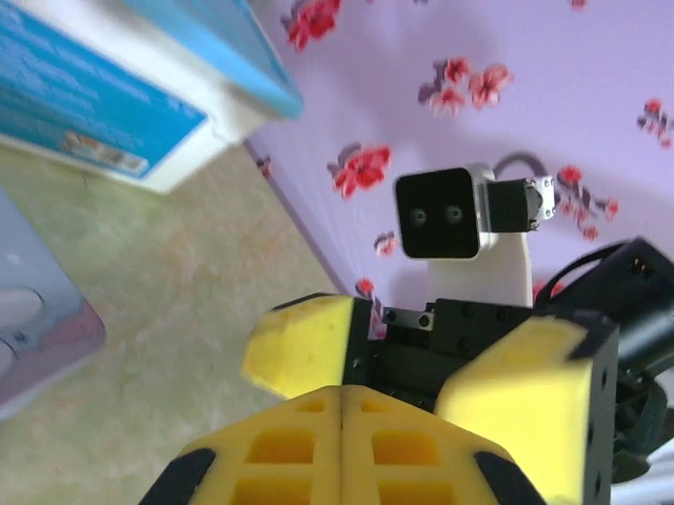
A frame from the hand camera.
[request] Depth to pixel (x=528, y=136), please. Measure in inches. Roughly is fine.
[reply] 25 in
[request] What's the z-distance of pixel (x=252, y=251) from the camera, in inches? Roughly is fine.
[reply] 21 in
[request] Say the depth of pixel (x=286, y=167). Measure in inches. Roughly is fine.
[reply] 30 in
